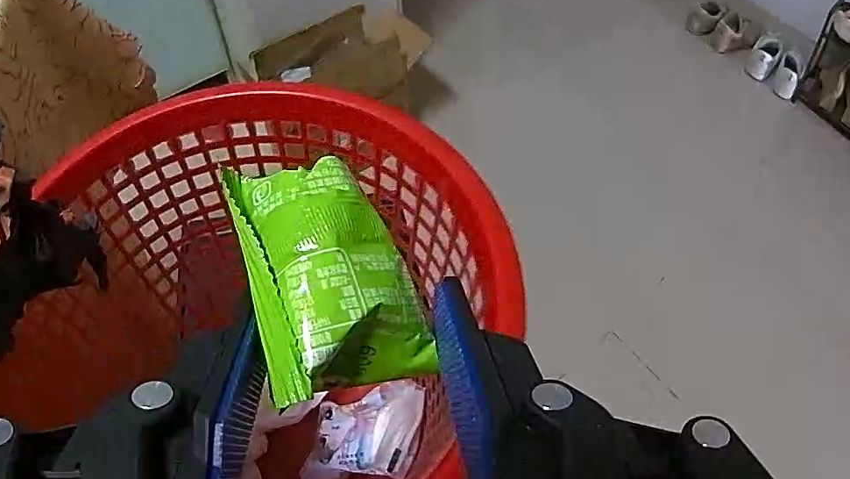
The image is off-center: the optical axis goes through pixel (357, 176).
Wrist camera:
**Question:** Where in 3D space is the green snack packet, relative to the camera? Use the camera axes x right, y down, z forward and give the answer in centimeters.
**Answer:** (-0.3, 2.6, 9.8)

